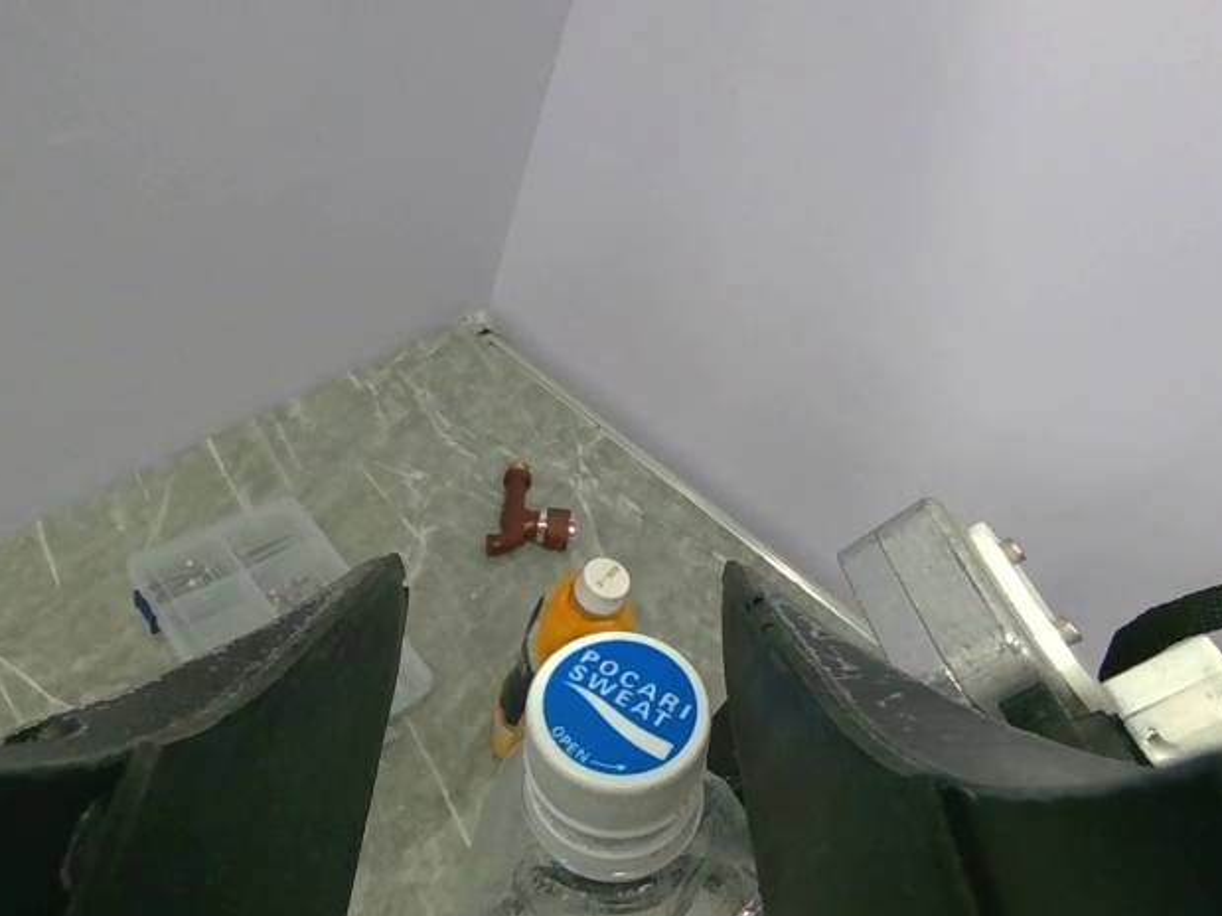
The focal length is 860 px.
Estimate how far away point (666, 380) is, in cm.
91.8
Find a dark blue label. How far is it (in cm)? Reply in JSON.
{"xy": [620, 701], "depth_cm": 13.4}
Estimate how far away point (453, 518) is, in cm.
78.7
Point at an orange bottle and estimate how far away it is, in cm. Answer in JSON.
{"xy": [585, 607], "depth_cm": 51.3}
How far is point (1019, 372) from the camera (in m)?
0.71
